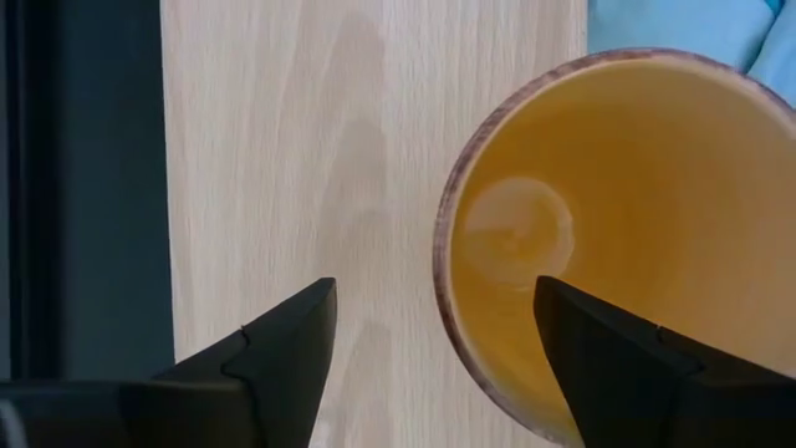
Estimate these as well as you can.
How far is the light blue cloth at 739,31 from where the fingertips are in mm? No need to be exact. Digits only.
210
